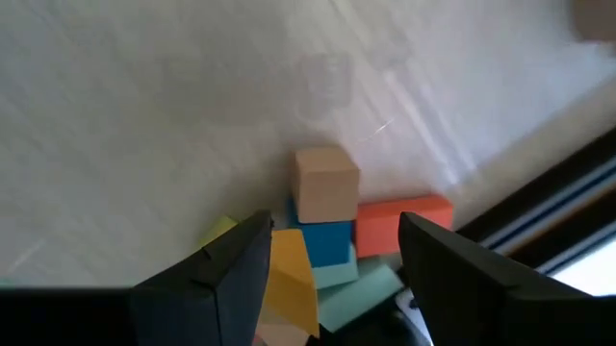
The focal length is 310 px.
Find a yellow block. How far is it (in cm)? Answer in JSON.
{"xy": [290, 299], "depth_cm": 14.8}
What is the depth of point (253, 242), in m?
0.080
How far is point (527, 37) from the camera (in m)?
0.175
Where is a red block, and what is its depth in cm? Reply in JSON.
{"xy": [377, 221], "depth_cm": 19.3}
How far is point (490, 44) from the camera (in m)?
0.174
